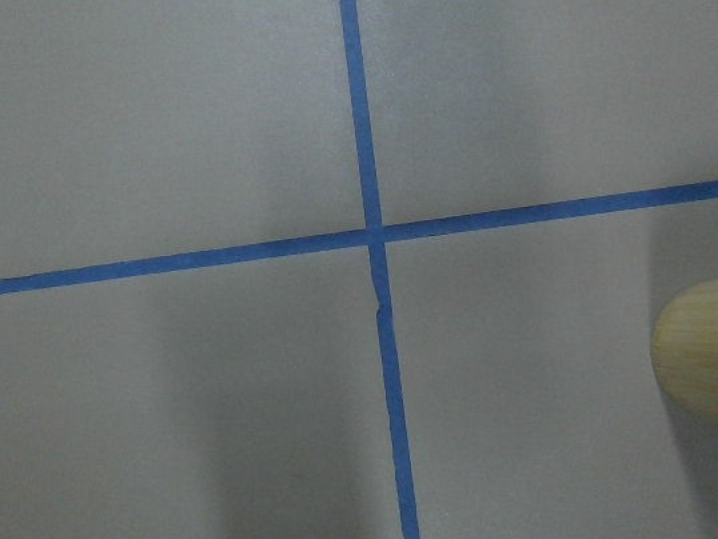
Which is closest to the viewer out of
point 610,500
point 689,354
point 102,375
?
point 689,354

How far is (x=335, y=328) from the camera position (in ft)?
1.226

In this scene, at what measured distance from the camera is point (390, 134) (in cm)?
37.8

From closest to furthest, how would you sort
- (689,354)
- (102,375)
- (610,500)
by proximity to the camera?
(689,354) < (610,500) < (102,375)

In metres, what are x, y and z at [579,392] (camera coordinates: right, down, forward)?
(0.129, 0.072, 0.358)

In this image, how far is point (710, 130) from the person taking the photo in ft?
1.181

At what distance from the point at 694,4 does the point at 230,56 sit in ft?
0.921

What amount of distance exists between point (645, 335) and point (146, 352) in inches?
11.81

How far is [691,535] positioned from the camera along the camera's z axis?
347mm

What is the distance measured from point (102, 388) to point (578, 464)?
0.292 metres

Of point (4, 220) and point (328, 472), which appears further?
point (4, 220)

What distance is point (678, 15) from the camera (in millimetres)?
366

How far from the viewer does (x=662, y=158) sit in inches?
14.24

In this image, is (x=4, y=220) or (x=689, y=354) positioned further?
(x=4, y=220)

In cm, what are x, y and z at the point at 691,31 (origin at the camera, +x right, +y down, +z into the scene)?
(19.6, -14.0, 36.4)

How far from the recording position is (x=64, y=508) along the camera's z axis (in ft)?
1.254

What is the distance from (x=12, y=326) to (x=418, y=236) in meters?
0.262

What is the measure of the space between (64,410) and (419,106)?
0.952 ft

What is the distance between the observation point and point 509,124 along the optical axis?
1.218 ft

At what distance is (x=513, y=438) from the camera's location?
1.180 ft

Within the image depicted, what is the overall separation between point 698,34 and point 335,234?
244 mm

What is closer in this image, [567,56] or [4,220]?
[567,56]

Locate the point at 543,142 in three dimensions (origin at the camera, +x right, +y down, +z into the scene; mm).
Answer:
(110, -76, 369)
